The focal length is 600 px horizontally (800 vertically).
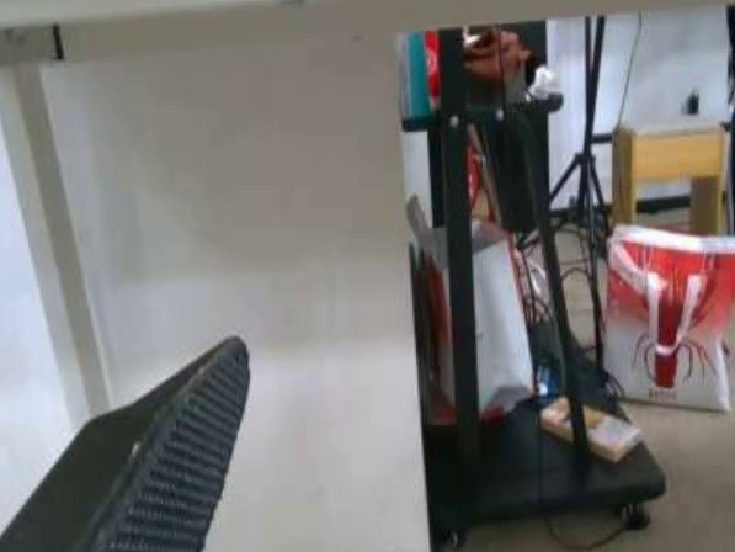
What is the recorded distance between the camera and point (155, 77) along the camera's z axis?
0.828 m

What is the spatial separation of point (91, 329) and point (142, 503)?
32.49 inches

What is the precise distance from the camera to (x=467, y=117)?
0.945m

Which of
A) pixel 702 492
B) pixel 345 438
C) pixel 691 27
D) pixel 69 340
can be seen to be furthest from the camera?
pixel 691 27

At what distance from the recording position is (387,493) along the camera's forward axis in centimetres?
95.3

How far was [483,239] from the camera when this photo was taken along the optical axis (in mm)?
1146

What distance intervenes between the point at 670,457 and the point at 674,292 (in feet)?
0.920

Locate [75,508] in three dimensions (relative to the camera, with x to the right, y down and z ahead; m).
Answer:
(-0.036, 0.022, 0.080)

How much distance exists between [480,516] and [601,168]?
1.965 metres

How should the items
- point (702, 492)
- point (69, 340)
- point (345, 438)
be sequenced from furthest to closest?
1. point (702, 492)
2. point (345, 438)
3. point (69, 340)

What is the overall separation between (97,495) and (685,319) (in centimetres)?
141.1

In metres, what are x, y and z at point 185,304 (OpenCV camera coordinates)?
(-0.253, 0.032, 0.894)

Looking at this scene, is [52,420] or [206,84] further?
[52,420]

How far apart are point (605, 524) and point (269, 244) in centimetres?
70.6

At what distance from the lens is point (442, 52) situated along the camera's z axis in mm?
928

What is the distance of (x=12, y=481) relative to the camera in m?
0.960

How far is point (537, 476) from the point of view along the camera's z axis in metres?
1.069

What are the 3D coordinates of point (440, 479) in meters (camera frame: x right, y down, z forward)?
(0.138, 0.283, 1.097)

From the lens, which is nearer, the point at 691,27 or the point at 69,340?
the point at 69,340

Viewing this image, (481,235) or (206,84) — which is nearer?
(206,84)

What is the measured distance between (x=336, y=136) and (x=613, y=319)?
860 mm

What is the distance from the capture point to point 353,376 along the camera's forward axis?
91.2 cm

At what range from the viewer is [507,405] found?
3.951 ft
